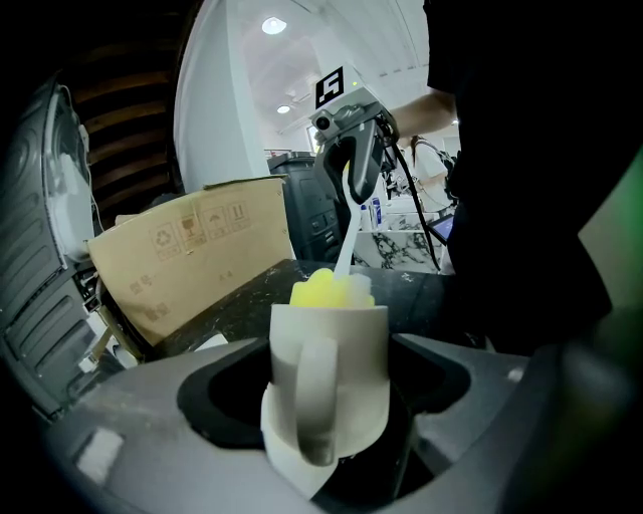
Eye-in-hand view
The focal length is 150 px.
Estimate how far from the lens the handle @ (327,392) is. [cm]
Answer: 6.6 centimeters
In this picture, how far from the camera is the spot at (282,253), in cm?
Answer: 50.9 centimeters
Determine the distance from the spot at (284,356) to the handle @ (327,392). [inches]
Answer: 1.3 inches
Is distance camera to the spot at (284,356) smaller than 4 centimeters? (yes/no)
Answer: no
